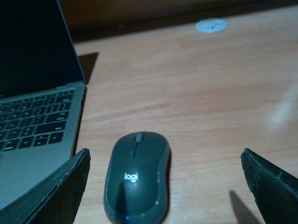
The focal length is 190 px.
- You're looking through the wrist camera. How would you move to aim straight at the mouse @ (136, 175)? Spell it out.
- nineteen millimetres to the left, then sixty millimetres down
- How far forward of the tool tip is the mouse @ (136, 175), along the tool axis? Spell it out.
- forty millimetres
